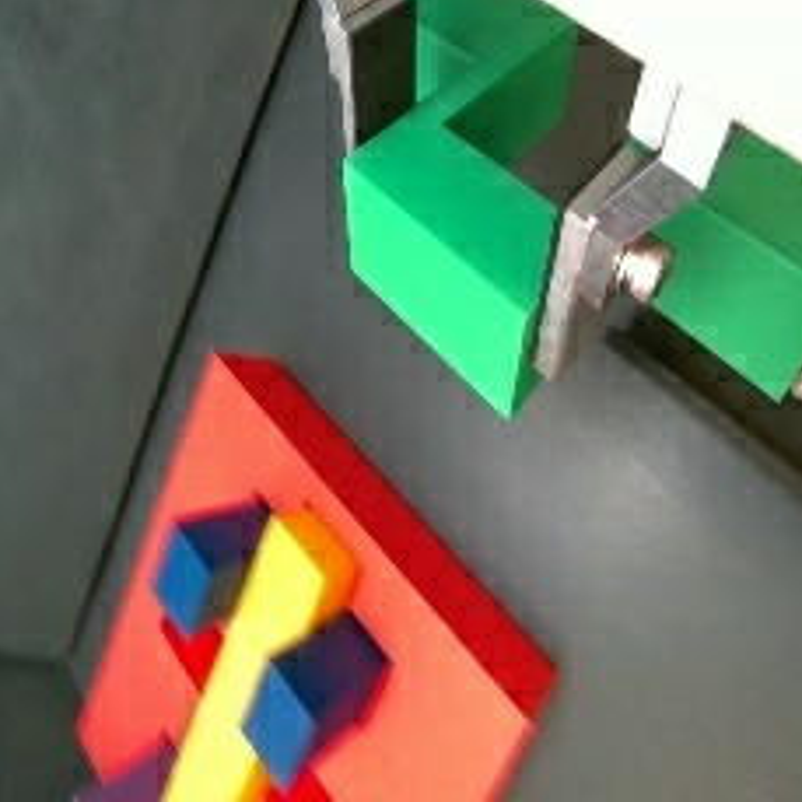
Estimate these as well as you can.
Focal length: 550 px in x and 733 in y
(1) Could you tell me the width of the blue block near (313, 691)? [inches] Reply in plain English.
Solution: Just about 1.7 inches.
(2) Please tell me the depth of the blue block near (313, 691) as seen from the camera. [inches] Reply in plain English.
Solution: Depth: 9.1 inches.
